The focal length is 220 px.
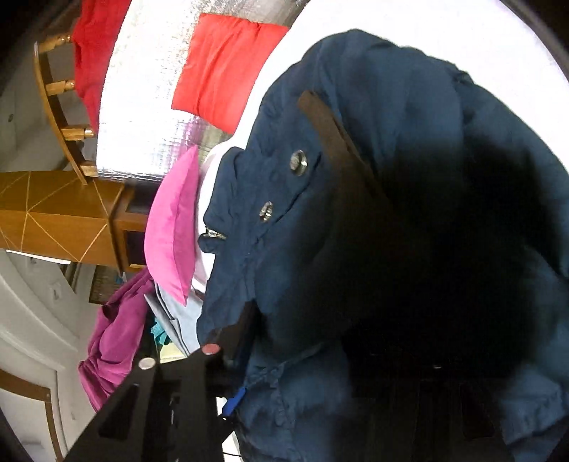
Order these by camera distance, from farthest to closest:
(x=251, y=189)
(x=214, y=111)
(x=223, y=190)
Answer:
(x=214, y=111) → (x=223, y=190) → (x=251, y=189)

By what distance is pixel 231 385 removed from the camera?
69 mm

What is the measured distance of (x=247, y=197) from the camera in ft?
0.80

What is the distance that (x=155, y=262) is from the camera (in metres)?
0.52

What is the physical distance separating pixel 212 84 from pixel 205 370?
72.9cm

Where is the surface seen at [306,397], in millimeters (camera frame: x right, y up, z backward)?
(13, -107, -132)

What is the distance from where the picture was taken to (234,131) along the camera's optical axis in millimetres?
553

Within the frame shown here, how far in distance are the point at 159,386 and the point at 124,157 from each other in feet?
3.43

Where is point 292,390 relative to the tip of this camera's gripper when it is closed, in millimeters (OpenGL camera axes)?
(2, -76, -20)

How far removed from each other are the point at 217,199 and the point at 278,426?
11.81 inches

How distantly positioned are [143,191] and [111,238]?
0.909 ft

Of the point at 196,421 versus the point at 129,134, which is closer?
the point at 196,421

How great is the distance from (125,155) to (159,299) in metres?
0.65

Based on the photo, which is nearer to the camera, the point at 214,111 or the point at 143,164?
the point at 214,111

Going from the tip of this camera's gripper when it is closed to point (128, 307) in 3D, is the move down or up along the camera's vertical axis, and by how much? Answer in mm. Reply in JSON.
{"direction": "down", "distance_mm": 199}

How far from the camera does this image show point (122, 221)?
749mm

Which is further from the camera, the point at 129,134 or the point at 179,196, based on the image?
the point at 129,134

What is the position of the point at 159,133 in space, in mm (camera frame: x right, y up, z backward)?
(-532, 483, -695)

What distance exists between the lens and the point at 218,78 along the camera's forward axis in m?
0.48

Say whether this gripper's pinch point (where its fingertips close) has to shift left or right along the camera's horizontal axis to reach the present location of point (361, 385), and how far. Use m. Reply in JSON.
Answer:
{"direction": "right", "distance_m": 0.037}

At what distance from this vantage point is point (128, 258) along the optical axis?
90.5 cm

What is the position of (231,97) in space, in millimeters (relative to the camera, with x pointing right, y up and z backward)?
(-162, 434, -498)

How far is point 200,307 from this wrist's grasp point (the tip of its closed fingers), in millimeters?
614

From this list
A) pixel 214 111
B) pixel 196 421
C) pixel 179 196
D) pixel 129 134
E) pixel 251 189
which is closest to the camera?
pixel 196 421

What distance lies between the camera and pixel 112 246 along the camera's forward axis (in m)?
0.79

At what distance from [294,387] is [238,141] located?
0.49 metres

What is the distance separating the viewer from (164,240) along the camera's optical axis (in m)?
0.49
